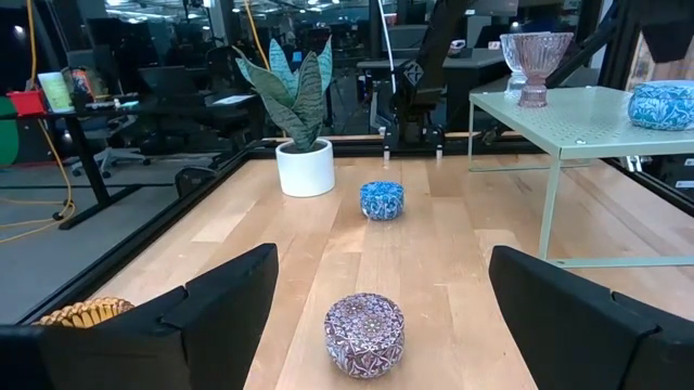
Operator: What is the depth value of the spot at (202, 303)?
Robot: 6.7 cm.
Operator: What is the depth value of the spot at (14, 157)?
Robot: 356.4 cm.
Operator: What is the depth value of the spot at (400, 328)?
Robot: 26.4 cm.
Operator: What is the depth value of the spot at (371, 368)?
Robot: 25.8 cm.
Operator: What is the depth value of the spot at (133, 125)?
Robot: 344.9 cm.
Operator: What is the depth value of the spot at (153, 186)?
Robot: 303.6 cm.
